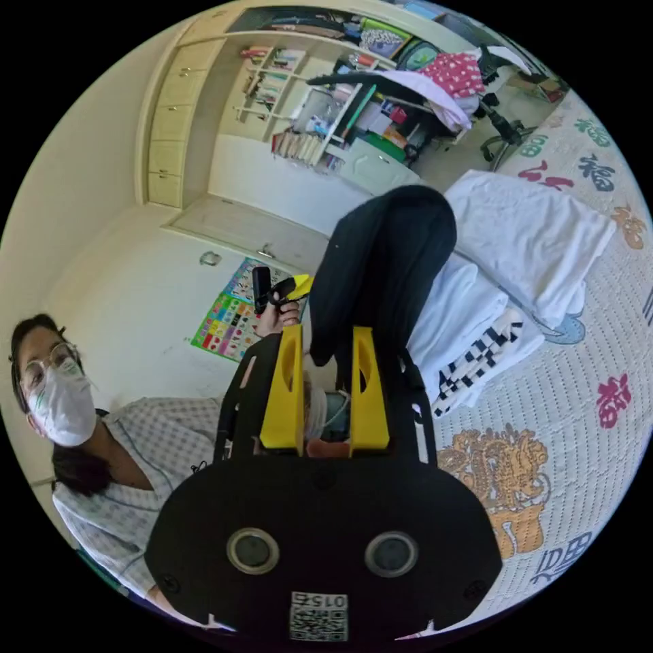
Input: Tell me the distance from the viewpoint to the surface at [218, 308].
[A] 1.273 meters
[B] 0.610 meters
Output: A
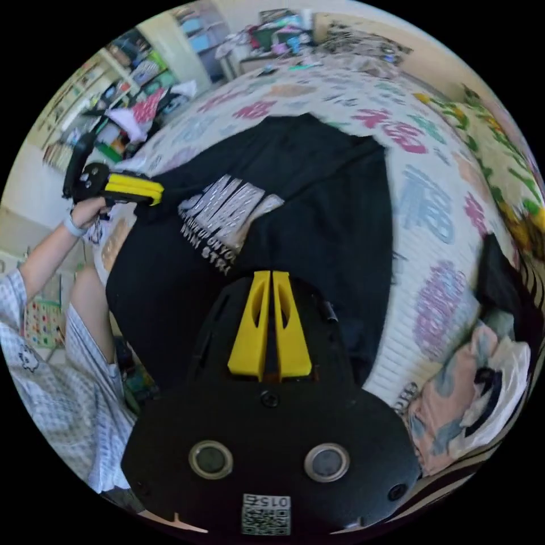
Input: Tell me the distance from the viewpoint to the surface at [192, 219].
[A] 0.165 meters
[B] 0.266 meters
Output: B
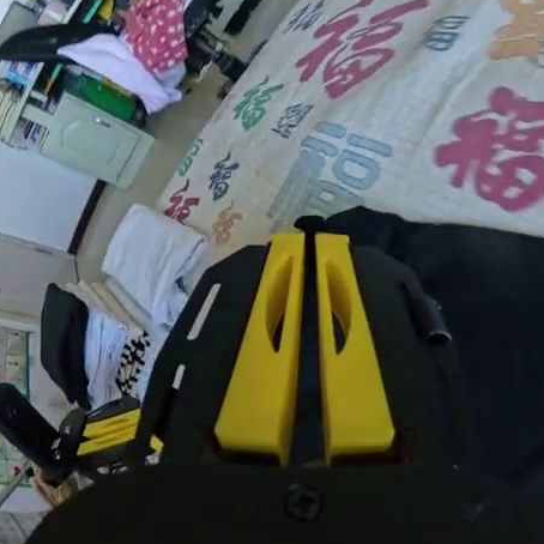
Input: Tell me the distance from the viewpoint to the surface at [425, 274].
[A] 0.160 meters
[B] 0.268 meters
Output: B
